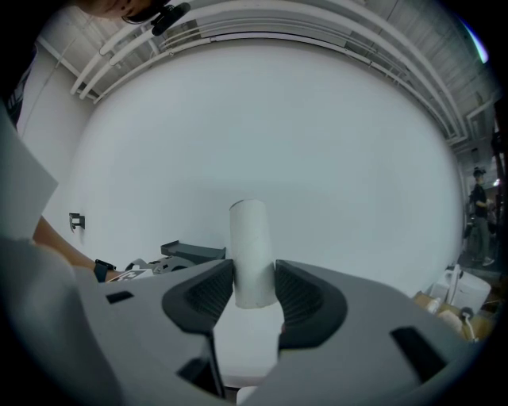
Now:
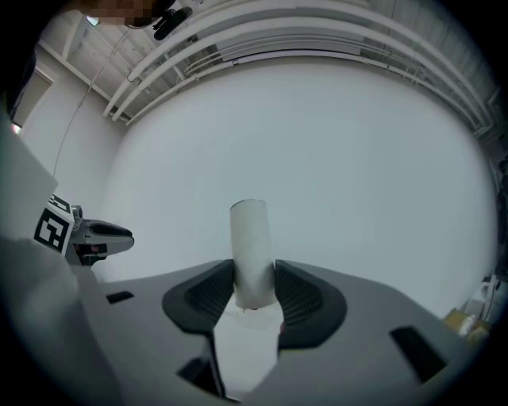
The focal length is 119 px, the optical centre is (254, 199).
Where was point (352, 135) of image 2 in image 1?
[317, 116]
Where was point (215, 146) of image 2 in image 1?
[177, 120]
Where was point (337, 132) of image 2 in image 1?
[303, 111]
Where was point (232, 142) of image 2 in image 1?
[194, 116]
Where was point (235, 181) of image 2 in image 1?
[193, 155]
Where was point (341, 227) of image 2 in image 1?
[298, 201]
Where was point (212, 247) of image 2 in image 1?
[169, 222]
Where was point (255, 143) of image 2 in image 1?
[218, 116]
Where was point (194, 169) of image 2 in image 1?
[154, 144]
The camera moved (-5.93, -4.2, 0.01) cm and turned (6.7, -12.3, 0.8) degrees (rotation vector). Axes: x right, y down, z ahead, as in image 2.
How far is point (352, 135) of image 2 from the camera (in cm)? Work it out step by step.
Same point in image 1: (317, 116)
Lens distortion: too large to triangulate
Depth ≈ 36.9 cm
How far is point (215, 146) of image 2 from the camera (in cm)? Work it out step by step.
Same point in image 1: (177, 120)
Lens distortion: too large to triangulate
Depth ≈ 51.0 cm
